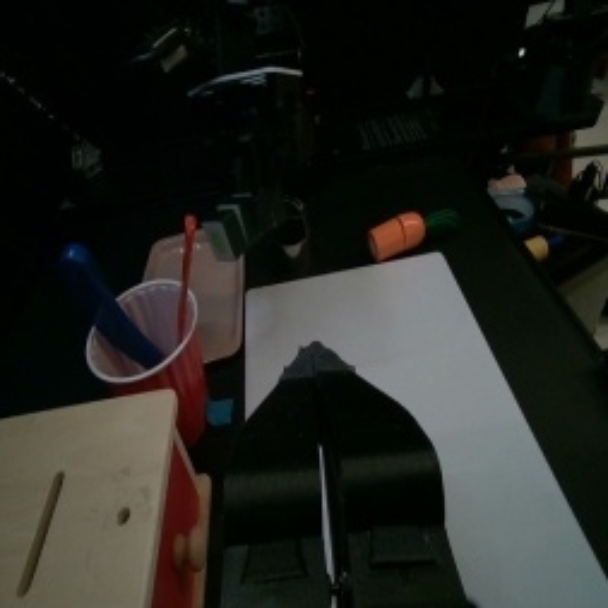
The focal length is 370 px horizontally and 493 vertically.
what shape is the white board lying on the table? it's a flat rectangle with rounded corners.
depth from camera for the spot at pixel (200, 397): The distance from the camera to the spot at pixel (200, 397) is 32.8 cm.
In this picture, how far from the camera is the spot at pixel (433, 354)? The spot at pixel (433, 354) sits 36.9 cm from the camera.
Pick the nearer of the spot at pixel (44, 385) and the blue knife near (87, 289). For the spot at pixel (44, 385) versus the blue knife near (87, 289), closer to the camera is the blue knife near (87, 289).
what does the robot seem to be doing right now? its closed gripper is held over the white board without any clear object in it, so the exact task isn't obvious, but it may be about to handle one of the items on the table.
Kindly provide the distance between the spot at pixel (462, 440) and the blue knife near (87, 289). A straight line from the spot at pixel (462, 440) to the blue knife near (87, 289) would be 31.0 cm long.
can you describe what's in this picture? a black gripper reaches over a white board on a dark table. to the left there's a red cup holding a blue and a red utensil, with a pale pink tray behind it and a wooden box with a slot in front. an orange toy carrot with a green top lies past the far edge of the board, and the background is mostly dark clutter.
